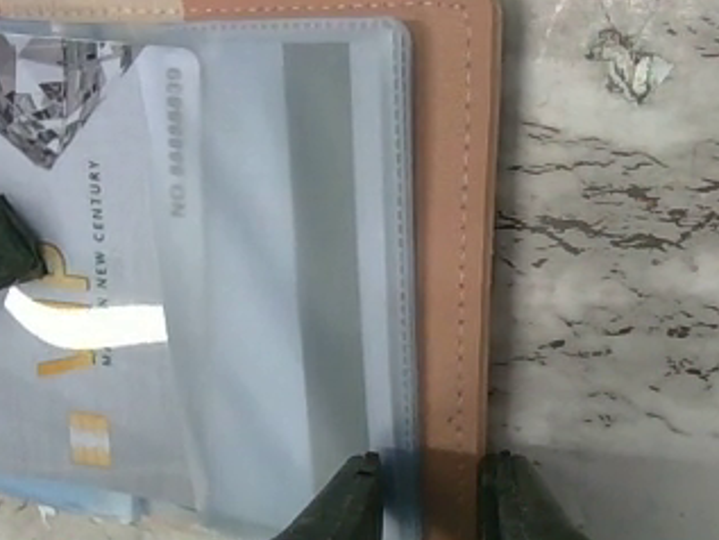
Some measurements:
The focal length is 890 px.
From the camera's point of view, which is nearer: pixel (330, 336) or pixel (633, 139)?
Pixel (633, 139).
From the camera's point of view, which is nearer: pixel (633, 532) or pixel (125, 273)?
Pixel (633, 532).
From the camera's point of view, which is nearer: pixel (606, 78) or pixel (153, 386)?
Pixel (606, 78).
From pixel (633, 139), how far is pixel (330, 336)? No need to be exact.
58 mm.
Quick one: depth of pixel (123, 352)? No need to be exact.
171 mm.
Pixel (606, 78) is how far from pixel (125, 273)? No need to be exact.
91 mm.
